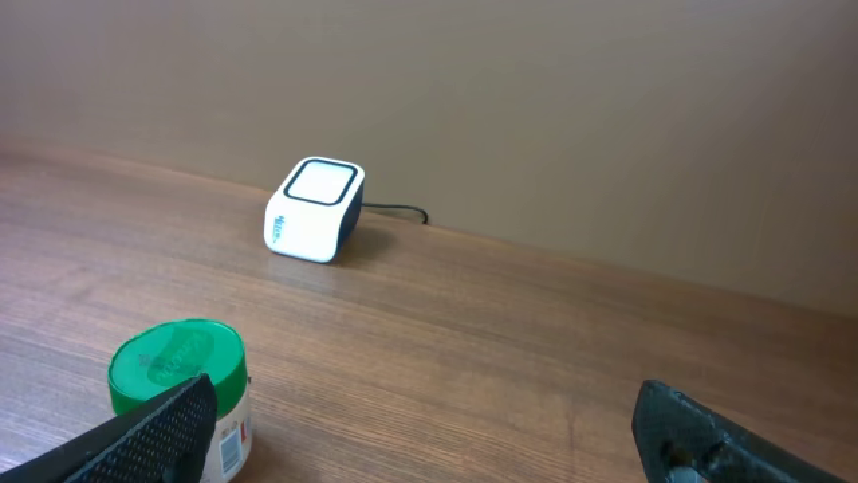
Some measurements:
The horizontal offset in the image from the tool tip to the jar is 13 centimetres left.
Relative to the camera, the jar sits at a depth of 24 centimetres.
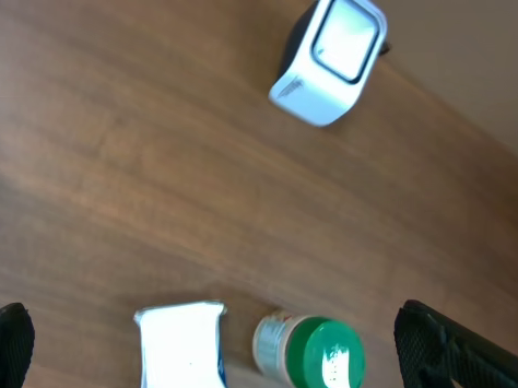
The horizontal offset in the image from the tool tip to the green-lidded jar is 7 centimetres right.
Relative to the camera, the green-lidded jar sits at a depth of 28 centimetres.
